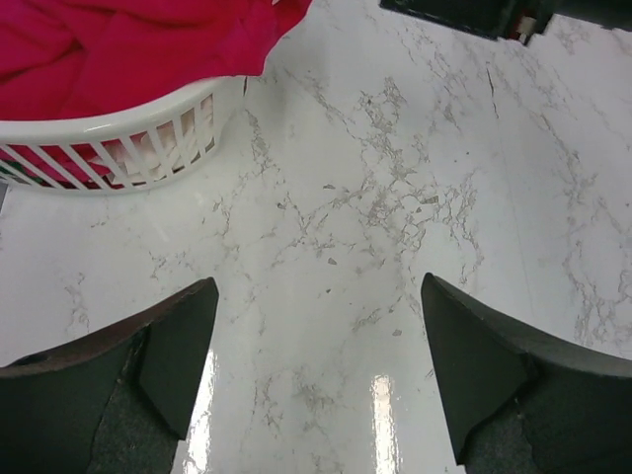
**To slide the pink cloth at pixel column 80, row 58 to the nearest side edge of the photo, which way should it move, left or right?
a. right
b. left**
b. left

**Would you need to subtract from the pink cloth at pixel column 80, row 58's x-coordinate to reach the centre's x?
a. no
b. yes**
a. no

